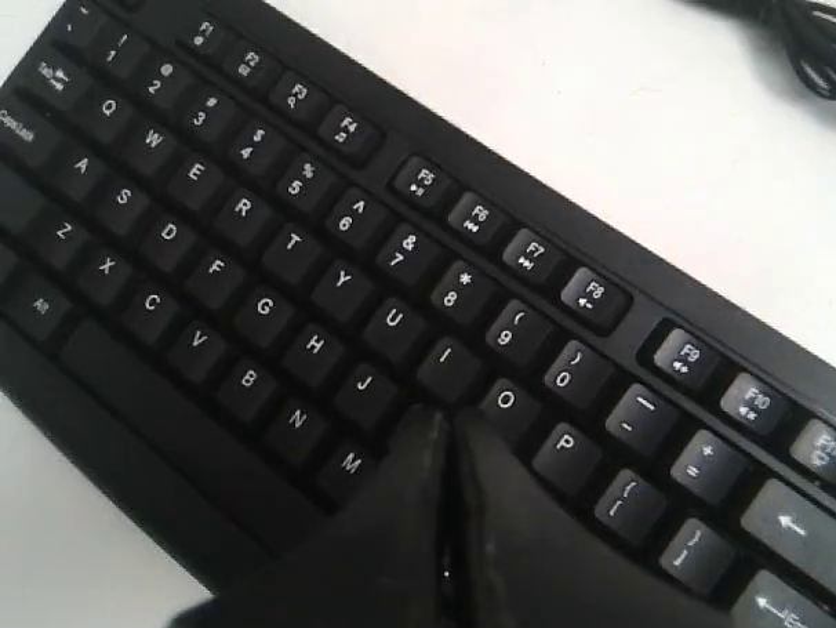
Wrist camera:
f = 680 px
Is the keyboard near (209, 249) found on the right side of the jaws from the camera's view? no
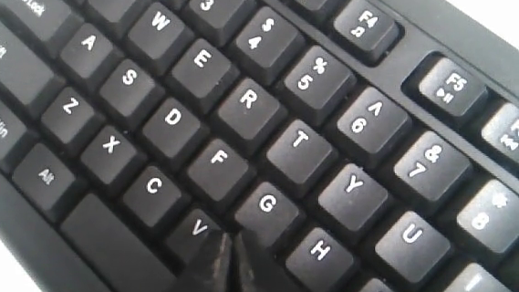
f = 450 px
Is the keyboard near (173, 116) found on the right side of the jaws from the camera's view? no
